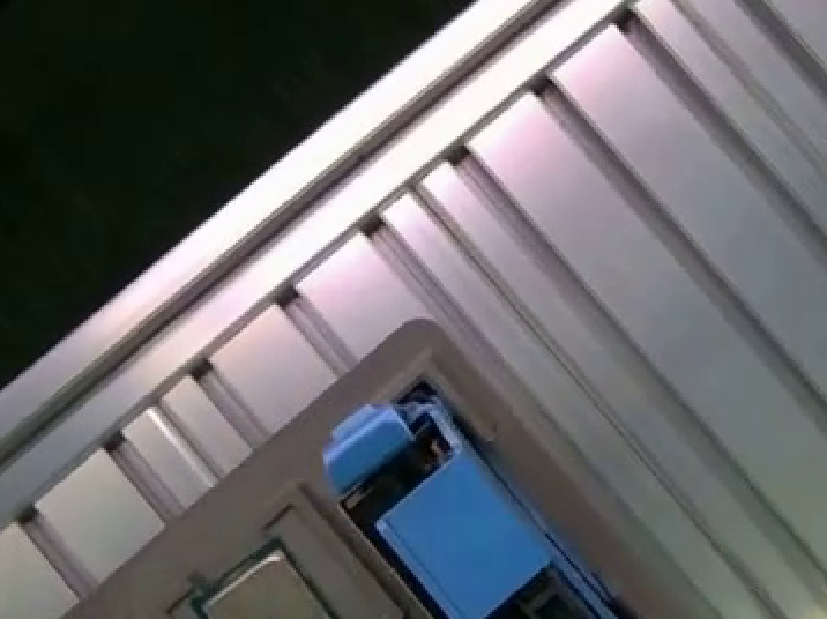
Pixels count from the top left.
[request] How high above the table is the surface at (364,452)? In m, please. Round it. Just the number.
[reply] 0.16
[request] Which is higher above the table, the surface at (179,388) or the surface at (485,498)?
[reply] surface at (485,498)
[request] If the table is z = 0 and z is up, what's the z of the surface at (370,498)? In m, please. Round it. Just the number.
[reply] 0.15
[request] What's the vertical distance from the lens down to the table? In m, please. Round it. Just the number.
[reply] 0.32
